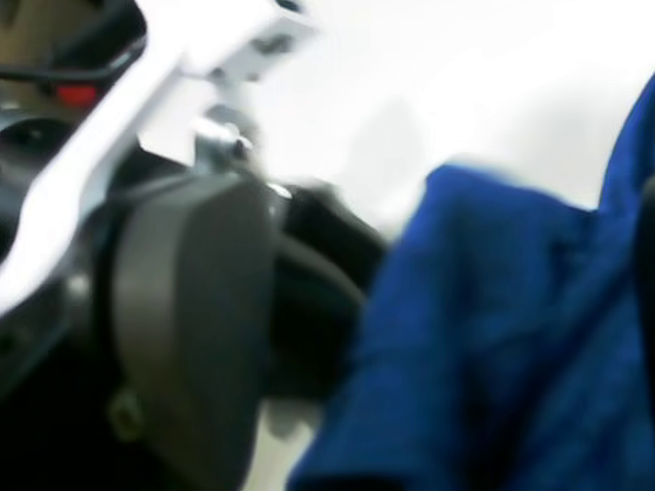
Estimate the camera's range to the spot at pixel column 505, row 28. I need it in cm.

24.2 cm

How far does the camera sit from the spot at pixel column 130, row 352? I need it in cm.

8.2 cm

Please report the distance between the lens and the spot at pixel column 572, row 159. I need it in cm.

20.9 cm

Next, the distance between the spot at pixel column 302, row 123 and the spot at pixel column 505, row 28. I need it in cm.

10.0 cm

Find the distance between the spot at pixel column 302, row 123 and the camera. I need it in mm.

315 mm

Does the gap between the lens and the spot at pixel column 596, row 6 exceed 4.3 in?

yes

